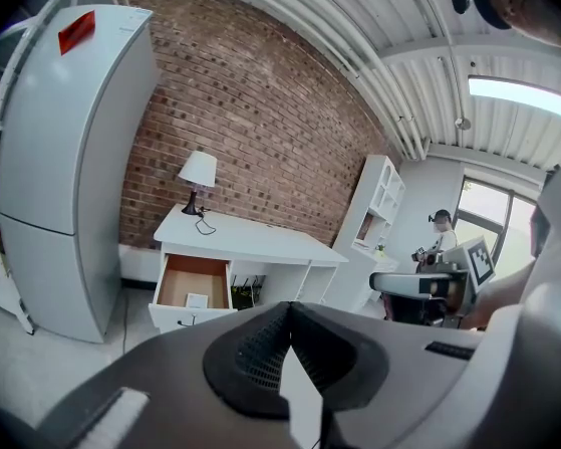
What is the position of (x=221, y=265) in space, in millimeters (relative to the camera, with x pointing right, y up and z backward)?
(-310, -213, -749)

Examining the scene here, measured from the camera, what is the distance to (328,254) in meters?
1.104

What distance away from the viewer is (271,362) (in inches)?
2.89

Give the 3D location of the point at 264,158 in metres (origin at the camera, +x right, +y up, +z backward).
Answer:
(-0.134, 0.545, -1.189)

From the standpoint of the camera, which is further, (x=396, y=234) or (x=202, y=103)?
(x=396, y=234)

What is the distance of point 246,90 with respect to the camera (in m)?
0.932

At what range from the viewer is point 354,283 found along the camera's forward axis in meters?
1.511

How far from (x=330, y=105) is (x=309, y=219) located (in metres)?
1.244

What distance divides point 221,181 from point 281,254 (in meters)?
0.728

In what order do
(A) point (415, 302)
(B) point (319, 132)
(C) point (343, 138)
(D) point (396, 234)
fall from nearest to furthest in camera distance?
1. (A) point (415, 302)
2. (B) point (319, 132)
3. (C) point (343, 138)
4. (D) point (396, 234)

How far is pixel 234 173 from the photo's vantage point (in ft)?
3.660

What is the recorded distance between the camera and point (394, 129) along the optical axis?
1.733m

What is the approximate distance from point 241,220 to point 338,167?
123.5cm

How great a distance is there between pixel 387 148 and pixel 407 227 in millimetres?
1357

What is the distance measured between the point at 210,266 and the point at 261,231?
1.452 feet

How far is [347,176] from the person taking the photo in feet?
5.666

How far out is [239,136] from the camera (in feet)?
3.404

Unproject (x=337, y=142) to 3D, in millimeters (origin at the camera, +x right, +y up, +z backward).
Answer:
(621, 916, -1494)

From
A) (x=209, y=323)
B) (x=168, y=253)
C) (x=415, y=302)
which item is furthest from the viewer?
(x=168, y=253)

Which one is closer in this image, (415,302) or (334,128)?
(415,302)

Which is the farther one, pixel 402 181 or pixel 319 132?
pixel 402 181

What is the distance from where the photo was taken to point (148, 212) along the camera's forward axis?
889 millimetres

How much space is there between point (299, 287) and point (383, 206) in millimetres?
1685
